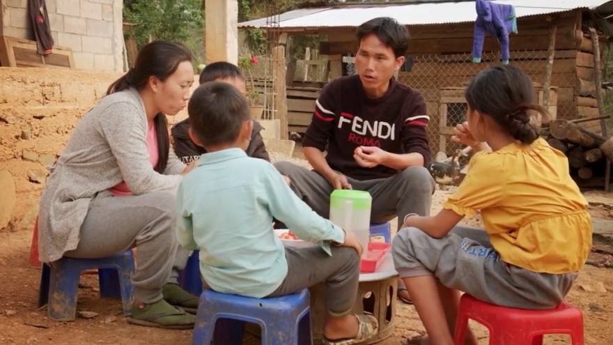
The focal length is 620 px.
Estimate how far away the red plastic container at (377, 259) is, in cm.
282.6
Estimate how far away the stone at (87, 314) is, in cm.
303.9
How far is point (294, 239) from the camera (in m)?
2.791
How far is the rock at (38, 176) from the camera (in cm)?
477.7
